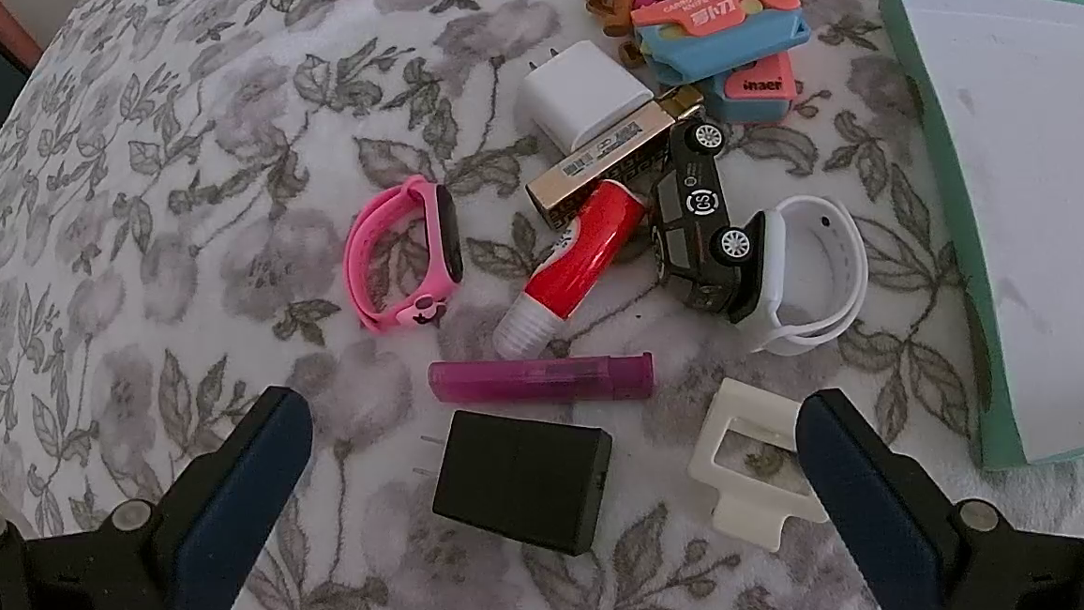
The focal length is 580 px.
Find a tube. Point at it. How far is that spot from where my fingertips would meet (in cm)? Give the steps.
Where the fingertips would meet: pixel (549, 379), depth ≈ 13.1 cm
Tube: pixel (611, 212), depth ≈ 20.8 cm
Forward = object depth - fingertip depth = 20.8 - 13.1 = 7.7 cm
Right of the fingertips ≈ 2.2 cm
Down from the fingertips ≈ -4.1 cm
Distance = √(forward² + right² + down²) = √(7.7² + 2.2² + (-4.1)²) = 9.0 cm
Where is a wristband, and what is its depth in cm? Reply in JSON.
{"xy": [388, 207], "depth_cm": 24.2}
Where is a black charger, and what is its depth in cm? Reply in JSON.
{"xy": [518, 479], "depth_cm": 17.0}
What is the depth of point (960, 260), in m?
0.184
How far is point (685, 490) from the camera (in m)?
0.182
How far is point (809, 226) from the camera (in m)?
0.211
